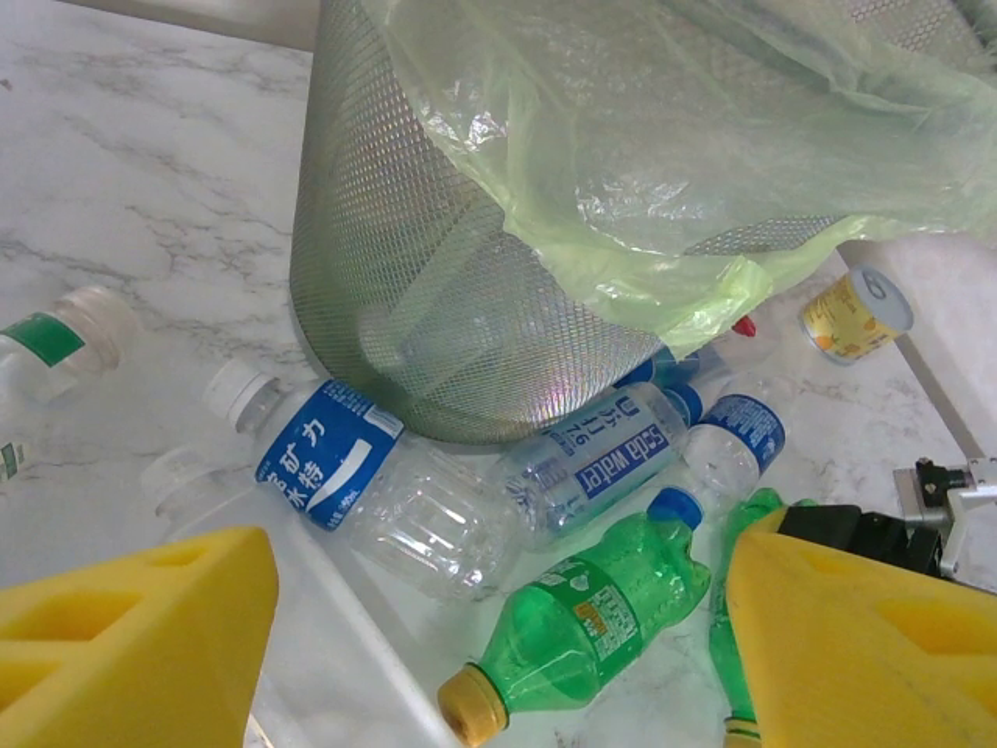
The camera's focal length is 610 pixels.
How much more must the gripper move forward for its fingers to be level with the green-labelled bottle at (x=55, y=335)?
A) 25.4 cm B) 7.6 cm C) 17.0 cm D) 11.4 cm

C)

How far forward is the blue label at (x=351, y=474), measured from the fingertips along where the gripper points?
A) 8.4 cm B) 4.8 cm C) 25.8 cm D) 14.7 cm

D)

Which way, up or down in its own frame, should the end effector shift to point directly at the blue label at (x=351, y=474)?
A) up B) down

B)

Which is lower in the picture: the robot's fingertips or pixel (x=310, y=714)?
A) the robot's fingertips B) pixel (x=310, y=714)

B)

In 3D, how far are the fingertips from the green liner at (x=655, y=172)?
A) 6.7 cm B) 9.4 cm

B)

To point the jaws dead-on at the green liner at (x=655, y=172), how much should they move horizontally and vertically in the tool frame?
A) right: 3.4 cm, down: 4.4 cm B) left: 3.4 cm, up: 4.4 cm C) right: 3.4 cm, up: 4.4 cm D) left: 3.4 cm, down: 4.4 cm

C)

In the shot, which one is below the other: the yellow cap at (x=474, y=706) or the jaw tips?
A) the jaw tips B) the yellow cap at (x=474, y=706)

B)

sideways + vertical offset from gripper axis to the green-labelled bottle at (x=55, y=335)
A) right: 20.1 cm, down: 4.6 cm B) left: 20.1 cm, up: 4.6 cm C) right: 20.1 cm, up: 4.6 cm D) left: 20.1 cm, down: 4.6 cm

D)

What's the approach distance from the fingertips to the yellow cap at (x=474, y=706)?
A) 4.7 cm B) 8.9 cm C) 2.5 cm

B)

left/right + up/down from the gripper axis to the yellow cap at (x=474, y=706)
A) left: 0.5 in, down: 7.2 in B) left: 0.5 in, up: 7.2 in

A)

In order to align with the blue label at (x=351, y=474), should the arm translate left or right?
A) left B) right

A)

